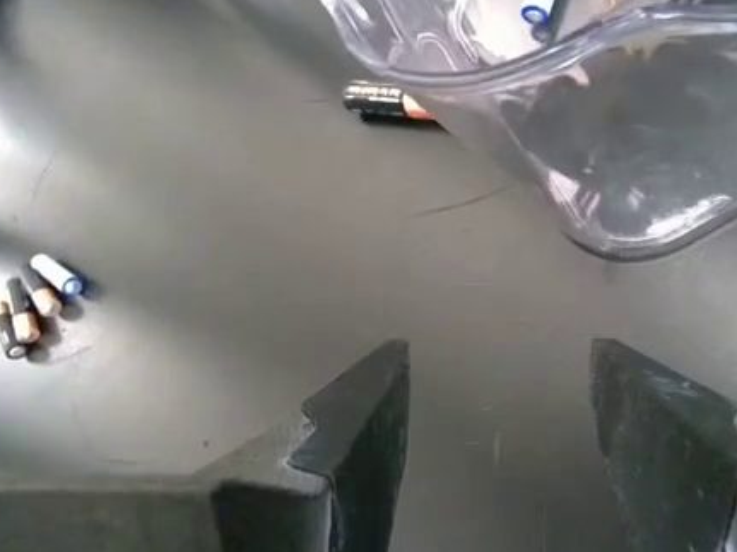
(1) Does point (354, 405) appear closer to the camera than point (643, 332) in this picture?
Solution: Yes
(2) Let me know the depth of point (578, 417).
Solution: Point (578, 417) sits about 153mm away.
(3) Could you check which is nearer to the camera, point (400, 262) or point (613, 149)?
Solution: Looks like point (613, 149).
(4) dist point (548, 441) to point (400, 262)?
Solution: About 83mm, straight-line.
(5) How far from the camera would you say point (548, 441) is?
Solution: 156mm, roughly.
(6) how about point (529, 467), is it farther than 350mm from the camera
Solution: No
(7) Based on this photo, what's the distance between point (643, 332) and point (613, 149)?
Solution: It's about 62mm.
(8) So how far is point (578, 417) from point (529, 467)?
Solution: Somewhere around 20mm.
